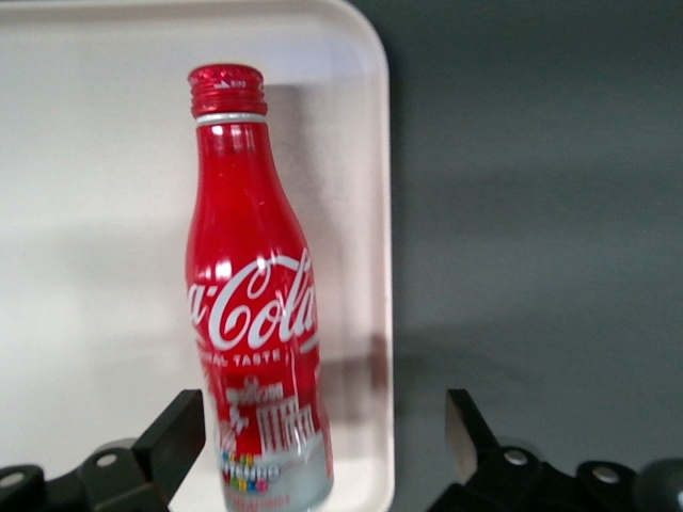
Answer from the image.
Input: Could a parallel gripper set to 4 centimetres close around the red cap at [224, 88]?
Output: Yes.
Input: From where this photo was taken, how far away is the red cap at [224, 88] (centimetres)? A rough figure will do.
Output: 15
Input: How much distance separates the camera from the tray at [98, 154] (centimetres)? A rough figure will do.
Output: 19
